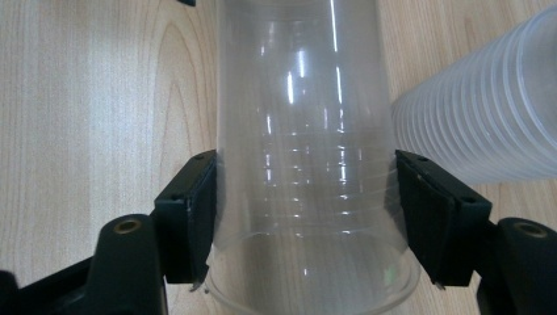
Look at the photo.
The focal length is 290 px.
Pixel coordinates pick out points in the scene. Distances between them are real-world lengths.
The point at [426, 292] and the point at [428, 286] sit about 4 mm from each other.
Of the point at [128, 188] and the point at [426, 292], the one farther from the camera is the point at [426, 292].
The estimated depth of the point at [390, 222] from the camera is 97 mm.
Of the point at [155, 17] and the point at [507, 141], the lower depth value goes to the point at [507, 141].
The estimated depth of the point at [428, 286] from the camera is 181 mm.
